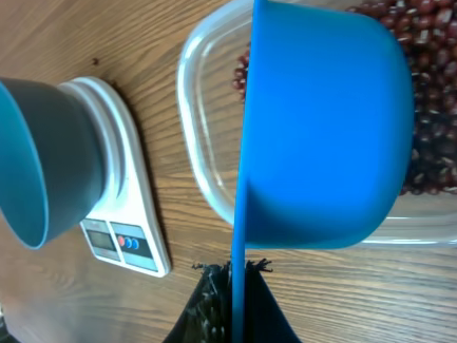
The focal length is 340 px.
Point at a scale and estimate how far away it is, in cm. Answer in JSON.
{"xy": [121, 229], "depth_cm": 37.5}
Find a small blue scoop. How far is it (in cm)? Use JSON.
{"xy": [325, 145], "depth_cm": 9.9}
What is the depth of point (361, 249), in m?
0.223
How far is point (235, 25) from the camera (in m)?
0.165
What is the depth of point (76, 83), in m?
0.342
